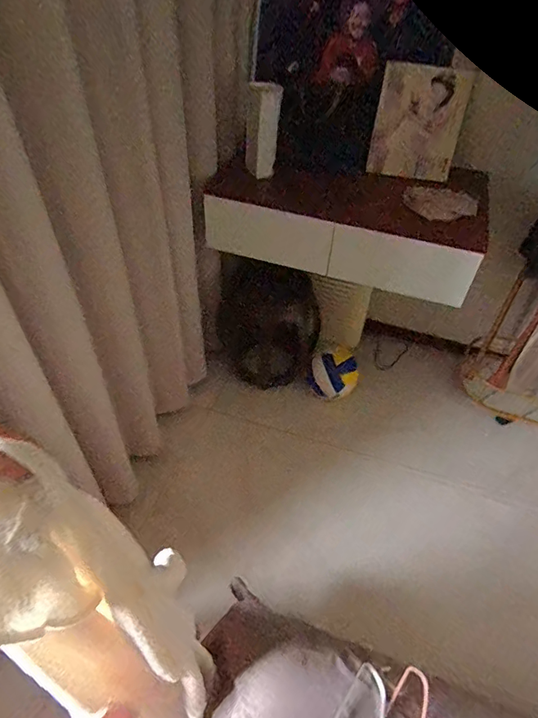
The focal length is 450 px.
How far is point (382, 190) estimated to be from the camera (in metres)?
1.378

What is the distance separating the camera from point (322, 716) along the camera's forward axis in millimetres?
626

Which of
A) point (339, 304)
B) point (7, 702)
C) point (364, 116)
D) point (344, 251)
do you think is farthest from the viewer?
point (339, 304)

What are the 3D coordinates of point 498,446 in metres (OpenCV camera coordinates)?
(0.854, 0.326, 1.672)

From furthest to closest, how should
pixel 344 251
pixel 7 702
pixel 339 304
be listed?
1. pixel 339 304
2. pixel 344 251
3. pixel 7 702

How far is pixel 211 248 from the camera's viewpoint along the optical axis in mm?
1497

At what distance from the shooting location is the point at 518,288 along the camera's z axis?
59.17 inches

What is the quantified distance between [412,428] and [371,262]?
69.0 cm

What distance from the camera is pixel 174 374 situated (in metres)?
1.600

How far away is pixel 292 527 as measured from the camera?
1731mm

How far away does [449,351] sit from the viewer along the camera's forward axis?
173.3 centimetres

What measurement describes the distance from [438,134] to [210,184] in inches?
27.63

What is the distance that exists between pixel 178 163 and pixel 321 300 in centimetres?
74.6

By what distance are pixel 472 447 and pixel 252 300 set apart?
3.257 ft

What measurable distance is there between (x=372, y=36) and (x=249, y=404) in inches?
49.13

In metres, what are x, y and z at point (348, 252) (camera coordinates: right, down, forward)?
(0.266, -0.354, 1.498)

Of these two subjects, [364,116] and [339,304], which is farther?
[339,304]

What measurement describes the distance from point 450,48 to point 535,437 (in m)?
1.297

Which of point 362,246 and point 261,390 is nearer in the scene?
point 362,246

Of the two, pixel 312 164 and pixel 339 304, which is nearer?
pixel 312 164

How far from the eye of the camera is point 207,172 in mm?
1313

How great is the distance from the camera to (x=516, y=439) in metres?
1.652

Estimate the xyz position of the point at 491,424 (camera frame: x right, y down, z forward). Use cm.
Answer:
(84.0, 24.7, 169.4)
